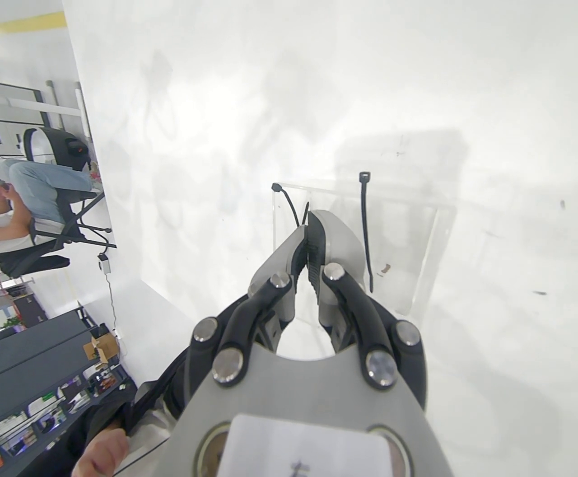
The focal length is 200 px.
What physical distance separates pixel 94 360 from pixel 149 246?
17.476ft

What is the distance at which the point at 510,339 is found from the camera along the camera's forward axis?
11.5 cm

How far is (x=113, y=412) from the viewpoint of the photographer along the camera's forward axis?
57.0 centimetres

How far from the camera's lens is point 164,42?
0.636 feet

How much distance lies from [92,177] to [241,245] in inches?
109.13

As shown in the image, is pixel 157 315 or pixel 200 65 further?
pixel 157 315

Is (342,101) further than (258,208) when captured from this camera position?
No

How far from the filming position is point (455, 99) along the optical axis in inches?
4.04

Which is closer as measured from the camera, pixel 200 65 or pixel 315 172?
pixel 315 172

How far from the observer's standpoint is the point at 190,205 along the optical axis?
23.7 cm

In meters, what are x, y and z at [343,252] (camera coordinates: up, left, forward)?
(-0.013, -0.016, 0.088)

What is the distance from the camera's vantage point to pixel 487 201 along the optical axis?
10.6 centimetres

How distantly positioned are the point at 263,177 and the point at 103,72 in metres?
0.287

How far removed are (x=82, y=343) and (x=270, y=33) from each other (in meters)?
5.594

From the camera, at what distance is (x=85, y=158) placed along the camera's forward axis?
1976mm

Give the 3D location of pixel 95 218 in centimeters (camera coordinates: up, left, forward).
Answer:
(5.2, 257.1, 245.5)

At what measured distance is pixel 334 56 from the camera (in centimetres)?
12.5
